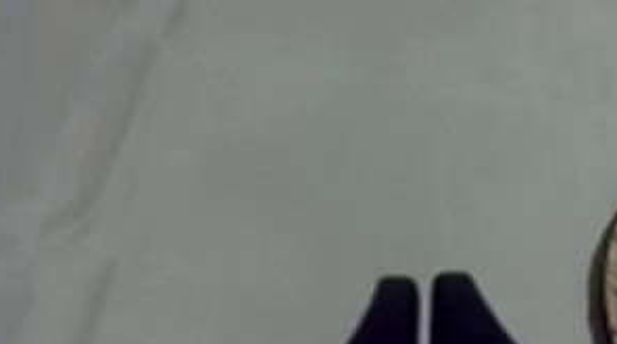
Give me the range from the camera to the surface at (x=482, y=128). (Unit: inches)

about 18.8 in

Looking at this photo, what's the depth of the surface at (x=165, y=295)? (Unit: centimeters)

about 34.1 cm

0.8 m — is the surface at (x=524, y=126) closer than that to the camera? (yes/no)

yes

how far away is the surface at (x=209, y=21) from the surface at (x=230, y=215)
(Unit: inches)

about 6.6 in

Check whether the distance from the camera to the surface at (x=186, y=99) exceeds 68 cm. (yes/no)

no

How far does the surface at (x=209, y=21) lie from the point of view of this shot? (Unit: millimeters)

about 504 mm

